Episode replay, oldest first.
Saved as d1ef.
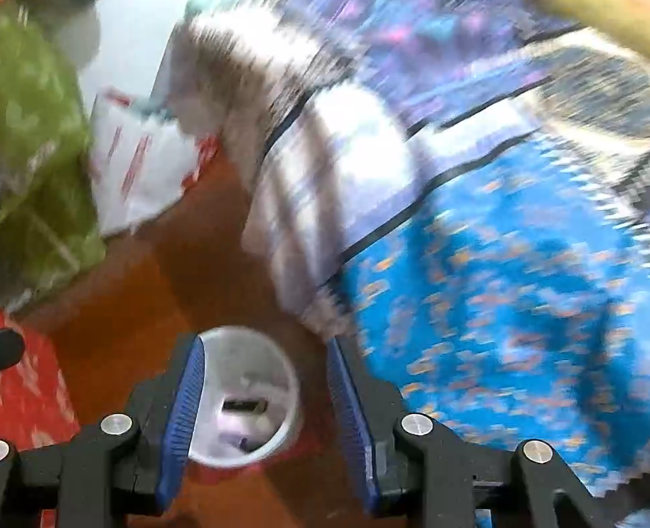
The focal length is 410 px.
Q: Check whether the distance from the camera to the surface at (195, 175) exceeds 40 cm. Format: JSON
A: {"value": true}
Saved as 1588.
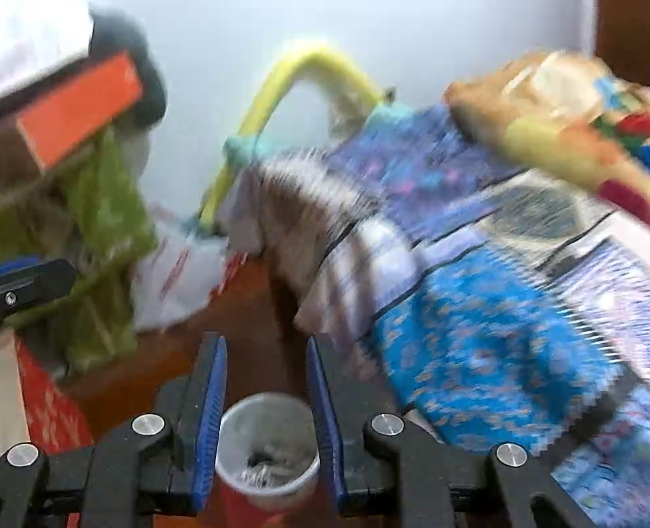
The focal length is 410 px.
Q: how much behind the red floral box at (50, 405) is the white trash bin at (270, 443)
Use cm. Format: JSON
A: {"value_cm": 14.8}
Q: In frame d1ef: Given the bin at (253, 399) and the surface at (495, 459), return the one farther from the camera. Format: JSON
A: {"value": "bin at (253, 399)"}
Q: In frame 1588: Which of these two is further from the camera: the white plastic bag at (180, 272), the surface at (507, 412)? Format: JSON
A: {"value": "white plastic bag at (180, 272)"}
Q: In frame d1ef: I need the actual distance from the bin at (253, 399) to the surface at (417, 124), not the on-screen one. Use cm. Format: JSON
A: {"value_cm": 52.2}
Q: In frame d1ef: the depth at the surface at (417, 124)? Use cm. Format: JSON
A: {"value_cm": 28.9}
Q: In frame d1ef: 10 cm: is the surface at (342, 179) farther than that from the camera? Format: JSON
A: {"value": true}
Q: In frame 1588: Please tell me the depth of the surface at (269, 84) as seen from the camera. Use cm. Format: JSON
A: {"value_cm": 120.5}
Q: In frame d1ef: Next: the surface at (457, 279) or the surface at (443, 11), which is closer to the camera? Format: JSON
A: {"value": "surface at (457, 279)"}
